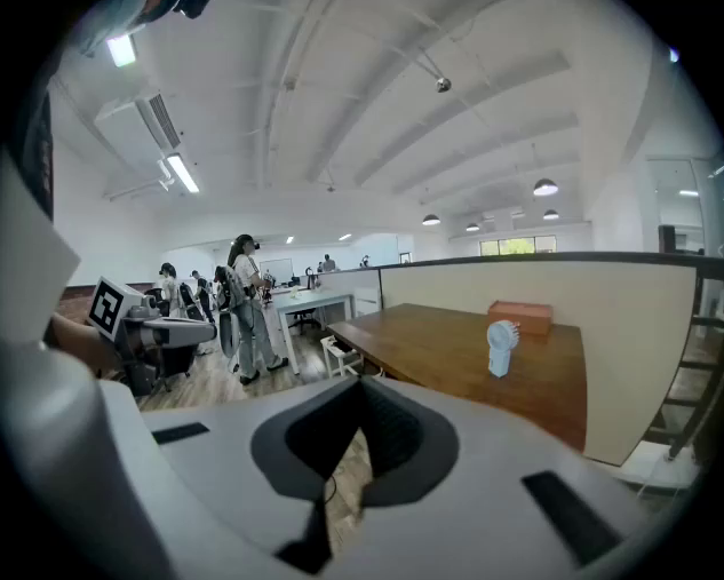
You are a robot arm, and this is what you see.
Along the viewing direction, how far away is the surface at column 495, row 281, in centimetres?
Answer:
Roughly 68.3cm.
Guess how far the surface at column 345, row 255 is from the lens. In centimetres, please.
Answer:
Roughly 605.6cm.
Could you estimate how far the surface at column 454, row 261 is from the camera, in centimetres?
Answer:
Roughly 85.9cm.
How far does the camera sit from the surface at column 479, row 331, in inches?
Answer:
Roughly 23.2in.
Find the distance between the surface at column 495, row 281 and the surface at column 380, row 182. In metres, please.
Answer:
Roughly 5.060m.
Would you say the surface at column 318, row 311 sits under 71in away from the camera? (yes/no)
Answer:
No.
